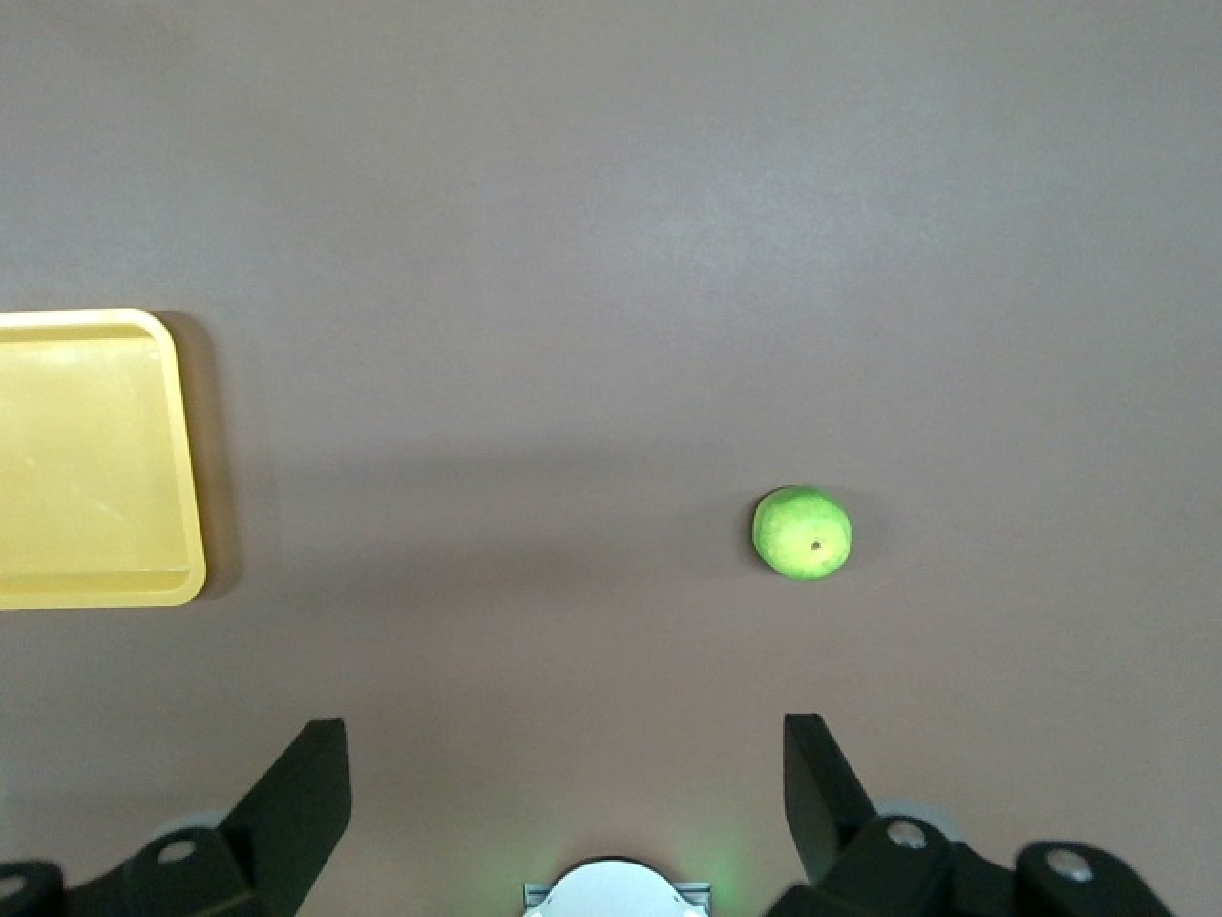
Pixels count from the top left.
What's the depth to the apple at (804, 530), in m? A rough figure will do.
0.59m
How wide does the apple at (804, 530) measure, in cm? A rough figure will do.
8cm
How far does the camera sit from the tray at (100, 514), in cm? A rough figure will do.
68cm
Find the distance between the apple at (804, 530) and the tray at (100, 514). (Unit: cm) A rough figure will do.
63cm
